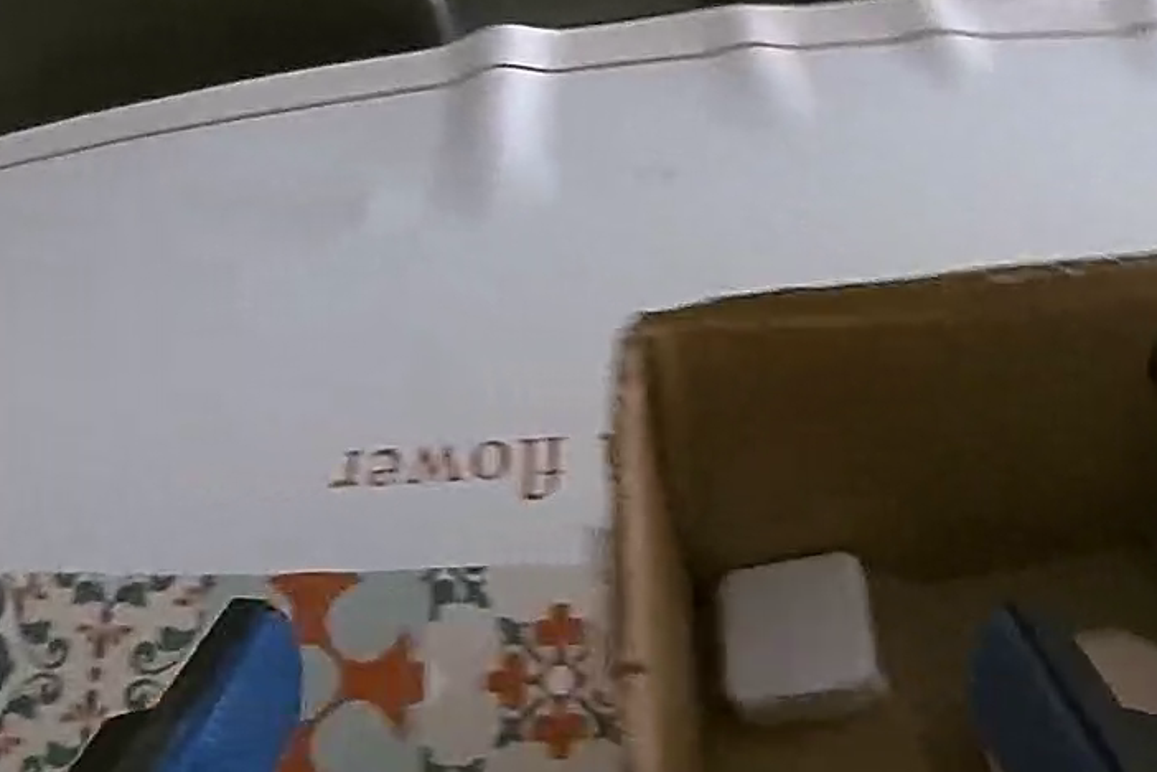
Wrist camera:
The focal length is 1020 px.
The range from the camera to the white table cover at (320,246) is 45.3 centimeters.
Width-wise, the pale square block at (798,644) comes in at 4.7 centimeters.
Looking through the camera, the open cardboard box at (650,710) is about 16.8 centimeters away.
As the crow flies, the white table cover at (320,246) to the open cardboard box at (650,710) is 33.9 centimeters.
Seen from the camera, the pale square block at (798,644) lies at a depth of 28.0 centimeters.
